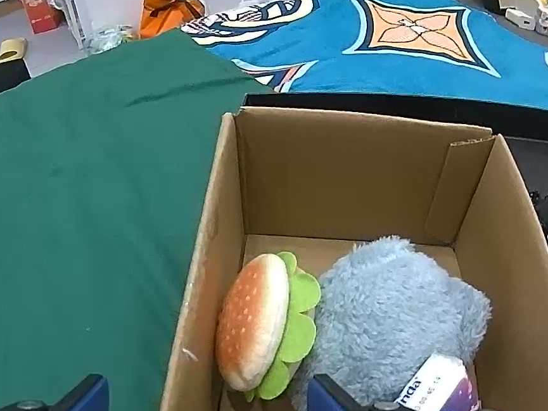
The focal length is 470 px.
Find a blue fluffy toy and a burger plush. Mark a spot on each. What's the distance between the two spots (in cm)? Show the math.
Blue fluffy toy: pixel (389, 309), depth ~ 17.4 cm
Burger plush: pixel (265, 330), depth ~ 17.4 cm
Difference in the image plane ~ 5.0 cm
Depth difference = 17.4 - 17.4 = 0.0 cm
Total distance = sqrt(difference in the image plane**2 + depth difference**2) = sqrt(5.0**2 + 0.0**2) = 5.0 cm
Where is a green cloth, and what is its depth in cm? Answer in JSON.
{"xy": [12, 252], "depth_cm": 35.2}
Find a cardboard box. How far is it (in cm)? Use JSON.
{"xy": [44, 18], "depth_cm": 173.0}
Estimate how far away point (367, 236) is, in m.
0.286
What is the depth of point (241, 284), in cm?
19.5
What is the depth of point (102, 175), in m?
0.393
